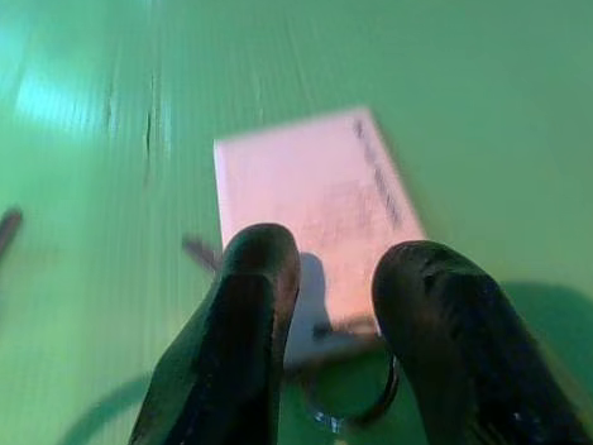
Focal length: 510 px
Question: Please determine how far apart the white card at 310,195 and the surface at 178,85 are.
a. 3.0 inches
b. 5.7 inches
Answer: a

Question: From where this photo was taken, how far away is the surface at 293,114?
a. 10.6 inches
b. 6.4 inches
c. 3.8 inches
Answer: b

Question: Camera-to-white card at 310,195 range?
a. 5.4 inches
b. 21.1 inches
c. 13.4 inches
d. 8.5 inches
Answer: a

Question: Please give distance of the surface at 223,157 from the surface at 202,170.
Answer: 0.3 inches

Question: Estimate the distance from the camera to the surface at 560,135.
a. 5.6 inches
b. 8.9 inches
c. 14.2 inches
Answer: a

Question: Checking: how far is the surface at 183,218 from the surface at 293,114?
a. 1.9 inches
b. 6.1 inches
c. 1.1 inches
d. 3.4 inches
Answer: a

